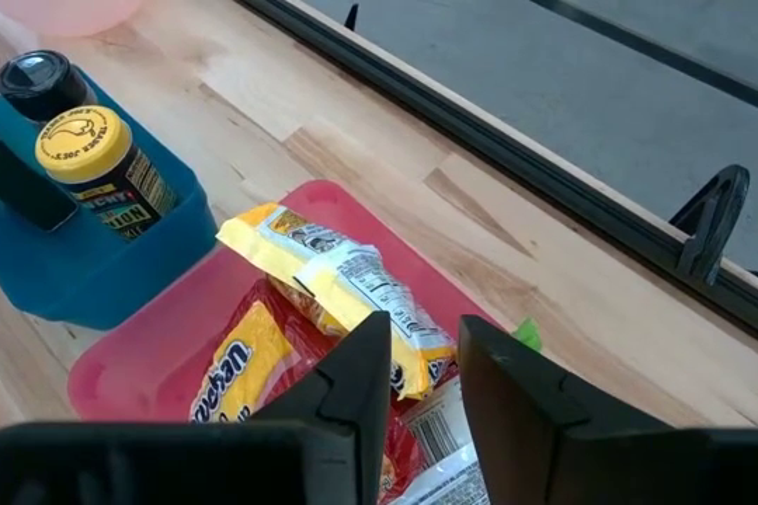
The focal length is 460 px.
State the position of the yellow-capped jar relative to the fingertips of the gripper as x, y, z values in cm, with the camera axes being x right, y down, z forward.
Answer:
(-17.1, -7.2, 13.9)
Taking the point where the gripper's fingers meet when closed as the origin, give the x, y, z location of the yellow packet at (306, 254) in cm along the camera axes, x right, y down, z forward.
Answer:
(-4.5, -1.9, 9.3)
